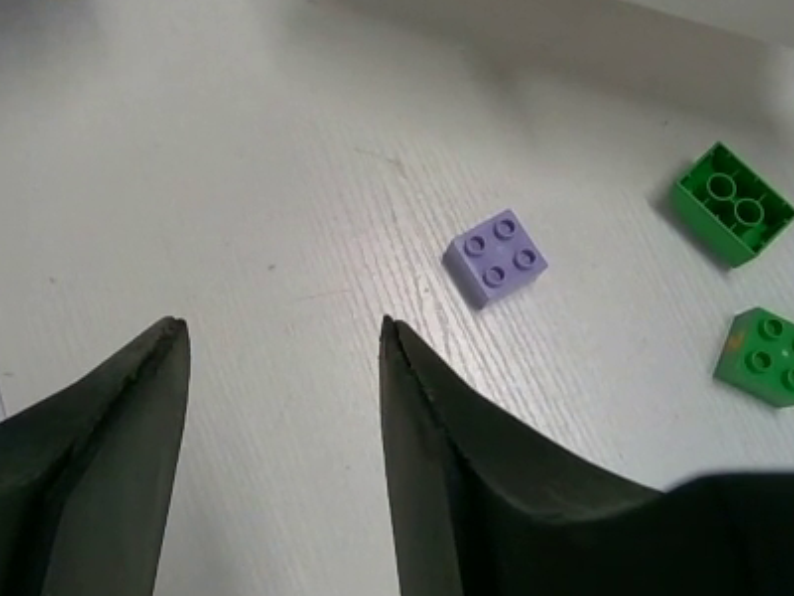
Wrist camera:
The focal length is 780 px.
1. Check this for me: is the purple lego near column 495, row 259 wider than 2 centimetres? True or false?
True
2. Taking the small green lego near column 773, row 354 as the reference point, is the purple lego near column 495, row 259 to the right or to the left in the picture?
left
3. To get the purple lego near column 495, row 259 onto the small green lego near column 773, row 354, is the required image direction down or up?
down
